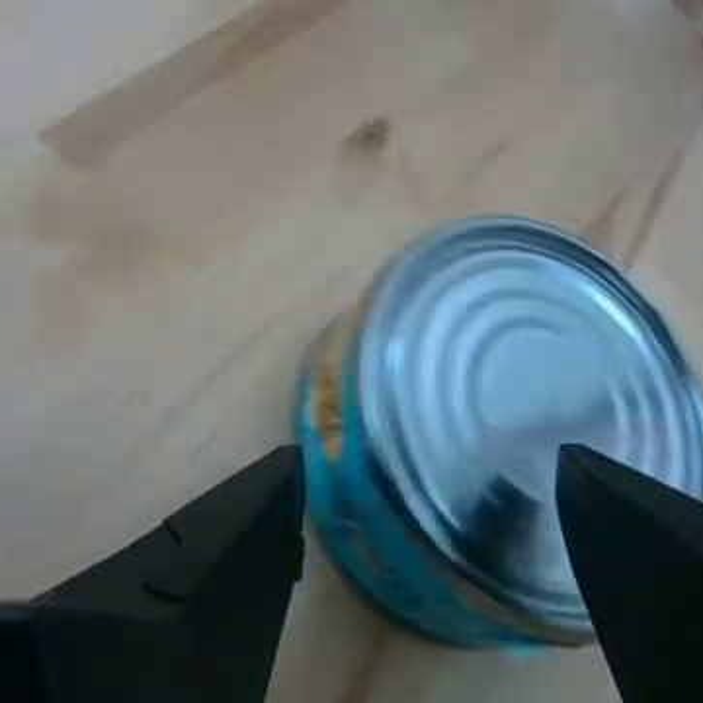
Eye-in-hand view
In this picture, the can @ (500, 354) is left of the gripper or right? Right, no doubt.
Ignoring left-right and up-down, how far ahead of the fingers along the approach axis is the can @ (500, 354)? Close to 1.6 centimetres.
